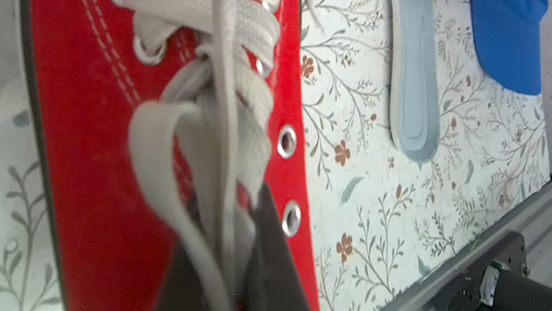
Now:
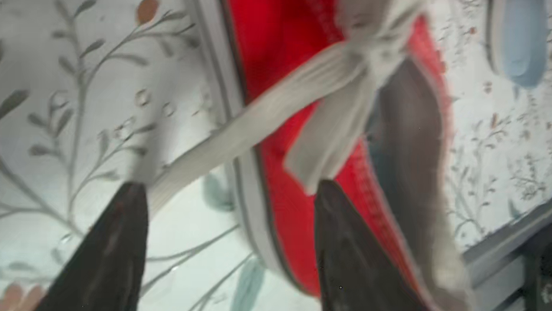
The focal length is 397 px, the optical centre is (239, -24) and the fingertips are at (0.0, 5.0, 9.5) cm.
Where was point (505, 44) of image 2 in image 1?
[403, 124]
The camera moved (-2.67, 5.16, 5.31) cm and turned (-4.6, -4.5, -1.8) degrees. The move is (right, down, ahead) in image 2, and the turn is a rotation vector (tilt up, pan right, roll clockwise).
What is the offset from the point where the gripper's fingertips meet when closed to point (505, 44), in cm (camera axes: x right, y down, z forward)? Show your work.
Match in image 1: (403, 124)
Lens distortion: small
With the camera's turn undone = (403, 124) rotated by (4.6, 4.5, 1.8) degrees = (431, 99)
Parallax in x = 431 − 505 = -74 px
Pixels from centre = 431 − 239 = 192 px
Depth = (focal length × move right − pixels from centre × move ahead) ÷ parallax = (397 × (-2.67) − 192 × 5.31) ÷ (-74) = (-1059.99 − 1019.52) ÷ (-74) = -2079.51 ÷ (-74) = 28.1 cm
Right of the camera ≈ 19.0 cm
Down from the camera ≈ 4.5 cm
Offset = (right, down, depth) − fingertips = (19.0, 4.5, 28.1) − (0.0, 5.0, 9.5) = (19.0, -0.5, 18.6) cm
Is that point where the fingertips would close? no
